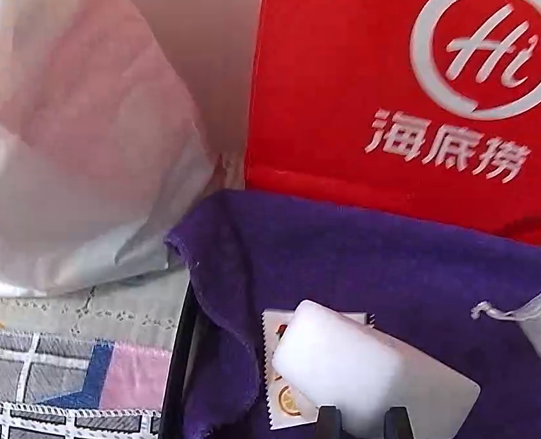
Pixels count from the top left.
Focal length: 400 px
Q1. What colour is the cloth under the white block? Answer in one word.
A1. Purple

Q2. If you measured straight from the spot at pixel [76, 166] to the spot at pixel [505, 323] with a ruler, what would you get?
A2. 10.4 in

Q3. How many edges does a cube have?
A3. A cube has twelve edges.

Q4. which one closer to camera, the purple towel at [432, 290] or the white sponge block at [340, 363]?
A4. the white sponge block

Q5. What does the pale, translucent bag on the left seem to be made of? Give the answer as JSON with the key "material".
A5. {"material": "plastic"}

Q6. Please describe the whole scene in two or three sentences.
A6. A smooth white block rests partly over a small printed sachet on a purple cloth. Behind it stands a bright red bag with white lettering, and a pale plastic bag sits to the left. A patchwork-patterned fabric shows at the lower left.

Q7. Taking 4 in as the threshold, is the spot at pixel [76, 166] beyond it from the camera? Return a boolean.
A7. true

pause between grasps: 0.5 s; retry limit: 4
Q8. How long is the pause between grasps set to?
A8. 0.5 s

